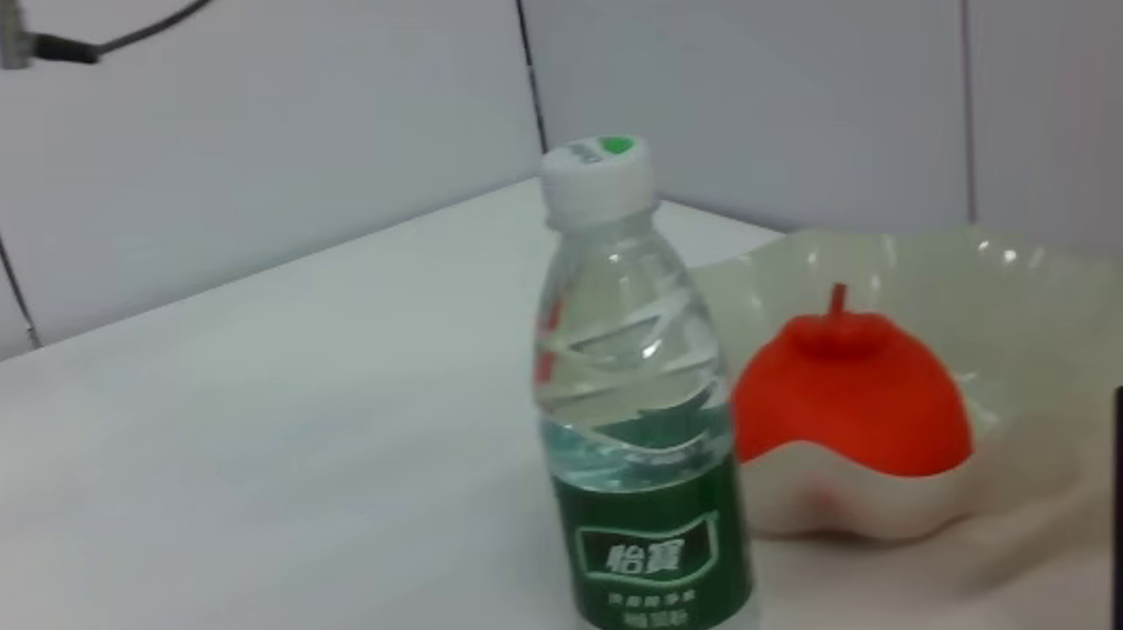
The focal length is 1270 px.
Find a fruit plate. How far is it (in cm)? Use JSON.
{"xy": [1022, 319], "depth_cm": 53.6}
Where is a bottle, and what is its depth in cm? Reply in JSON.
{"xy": [628, 367], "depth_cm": 36.8}
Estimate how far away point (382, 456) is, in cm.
61.6
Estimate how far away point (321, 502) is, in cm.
58.5
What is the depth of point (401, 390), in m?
0.681
